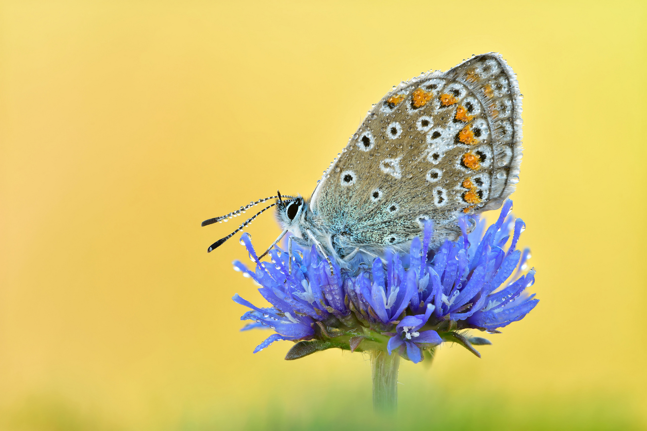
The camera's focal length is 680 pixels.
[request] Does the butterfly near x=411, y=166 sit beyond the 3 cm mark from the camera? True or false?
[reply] True.
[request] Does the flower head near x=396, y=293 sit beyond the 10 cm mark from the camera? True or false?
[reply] False.
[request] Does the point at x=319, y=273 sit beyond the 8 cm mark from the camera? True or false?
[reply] False.
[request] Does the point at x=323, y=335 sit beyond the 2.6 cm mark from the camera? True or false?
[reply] True.
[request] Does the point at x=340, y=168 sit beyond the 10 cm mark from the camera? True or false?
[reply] False.
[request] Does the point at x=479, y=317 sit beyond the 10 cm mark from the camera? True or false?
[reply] False.
